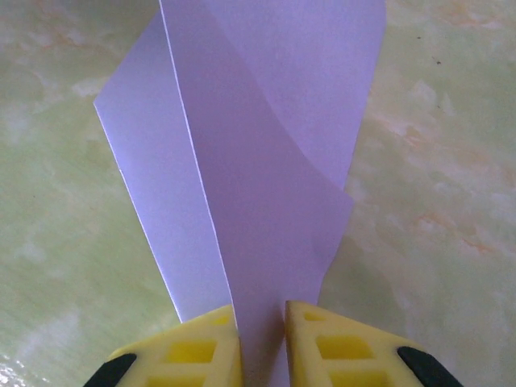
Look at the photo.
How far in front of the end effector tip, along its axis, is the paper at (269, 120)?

4.6 centimetres.

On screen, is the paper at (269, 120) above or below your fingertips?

Above.

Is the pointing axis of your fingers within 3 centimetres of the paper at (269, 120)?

No.

